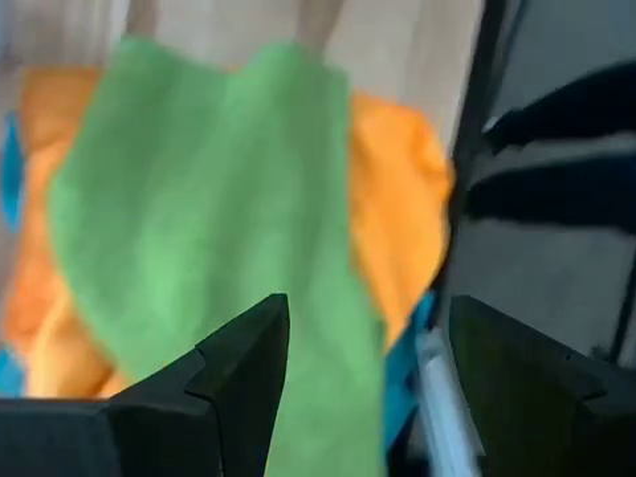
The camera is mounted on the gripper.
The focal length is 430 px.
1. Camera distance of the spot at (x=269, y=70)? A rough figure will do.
23cm
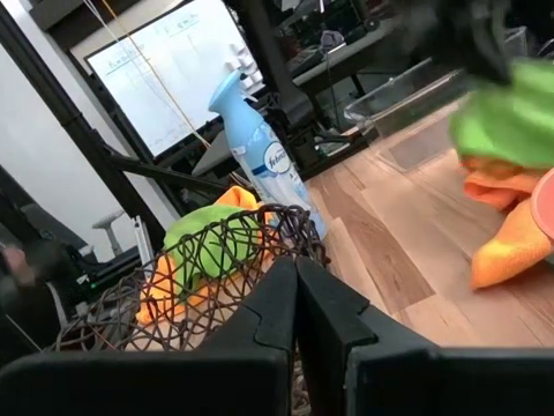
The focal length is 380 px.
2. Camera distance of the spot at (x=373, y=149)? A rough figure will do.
71cm
